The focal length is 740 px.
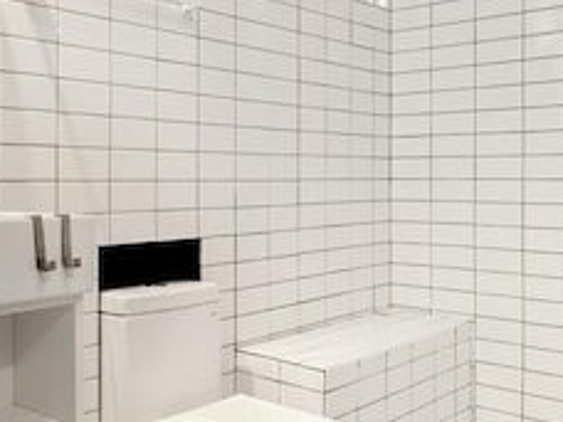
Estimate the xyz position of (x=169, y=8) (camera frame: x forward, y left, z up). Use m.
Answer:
(2.06, 0.33, 0.58)

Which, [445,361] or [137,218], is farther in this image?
[445,361]

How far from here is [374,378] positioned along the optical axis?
2302 millimetres

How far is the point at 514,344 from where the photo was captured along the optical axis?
281cm

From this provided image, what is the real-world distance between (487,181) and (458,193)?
117 millimetres

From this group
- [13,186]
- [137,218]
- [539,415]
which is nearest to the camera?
[13,186]

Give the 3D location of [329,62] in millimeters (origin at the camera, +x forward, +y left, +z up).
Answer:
(2697, -157, 537)

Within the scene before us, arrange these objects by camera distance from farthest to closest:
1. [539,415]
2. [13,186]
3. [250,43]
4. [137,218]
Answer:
1. [539,415]
2. [250,43]
3. [137,218]
4. [13,186]

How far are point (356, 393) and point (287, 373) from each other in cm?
21

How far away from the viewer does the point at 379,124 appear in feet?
9.83

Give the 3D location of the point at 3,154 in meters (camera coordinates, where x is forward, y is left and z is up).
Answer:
(1.63, 0.65, 0.13)

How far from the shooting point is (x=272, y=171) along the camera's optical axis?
95.4 inches

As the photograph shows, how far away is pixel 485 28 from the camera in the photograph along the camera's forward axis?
2.85m

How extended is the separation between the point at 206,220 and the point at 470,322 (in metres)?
1.22

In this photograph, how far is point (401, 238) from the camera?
3.04 m

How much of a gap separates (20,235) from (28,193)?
43 cm

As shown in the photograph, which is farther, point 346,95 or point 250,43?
point 346,95

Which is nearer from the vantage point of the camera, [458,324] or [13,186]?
[13,186]

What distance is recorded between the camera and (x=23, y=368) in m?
1.56

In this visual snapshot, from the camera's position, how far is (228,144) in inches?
88.8

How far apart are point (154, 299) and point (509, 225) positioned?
1487 mm

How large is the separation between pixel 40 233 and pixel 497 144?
6.42 feet

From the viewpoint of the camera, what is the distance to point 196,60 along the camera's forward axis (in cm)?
215
